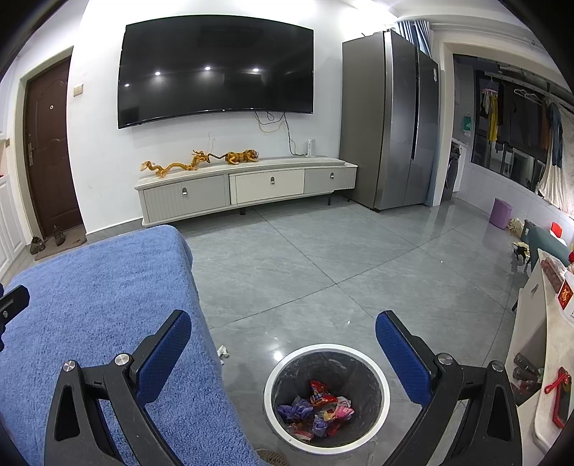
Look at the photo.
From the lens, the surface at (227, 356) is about 27 inches away.
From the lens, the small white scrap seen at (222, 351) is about 27 inches away.
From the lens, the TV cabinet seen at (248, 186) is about 60 inches away.
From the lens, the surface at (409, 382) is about 3 inches away.
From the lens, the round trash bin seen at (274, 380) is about 15 inches away.
